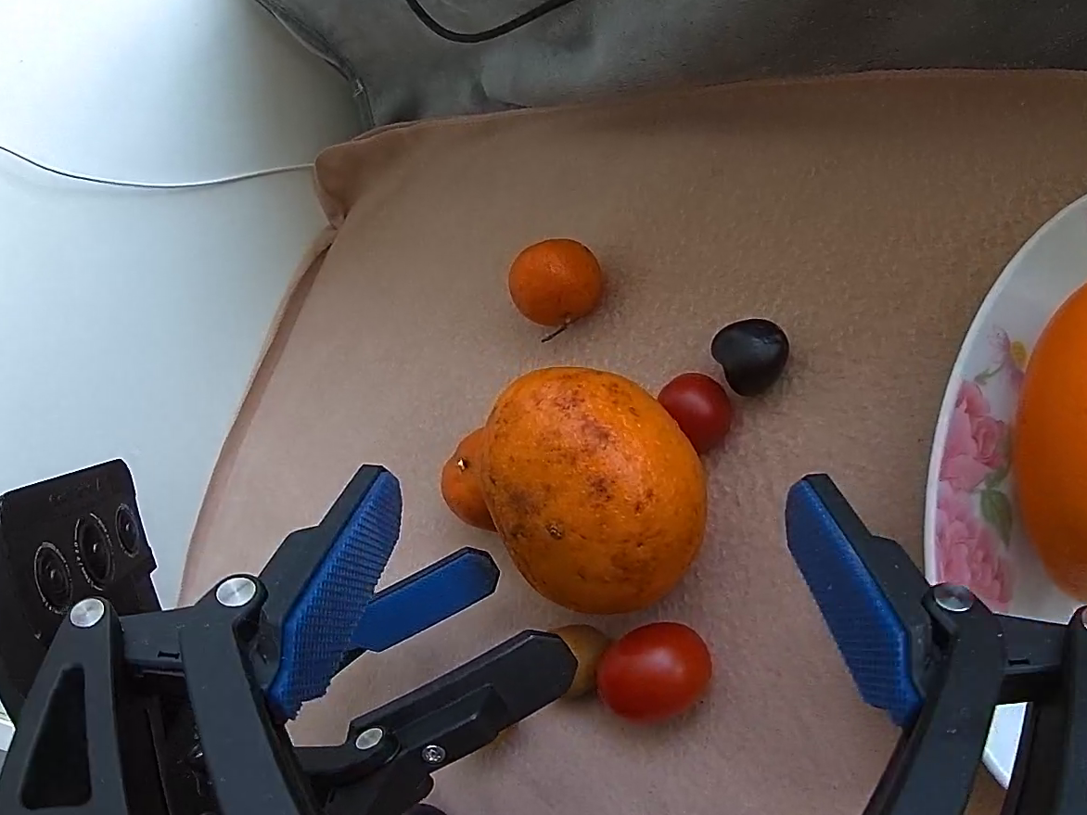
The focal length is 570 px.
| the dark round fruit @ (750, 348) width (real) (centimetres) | 2.3 |
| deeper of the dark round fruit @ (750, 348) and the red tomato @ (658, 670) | dark round fruit |
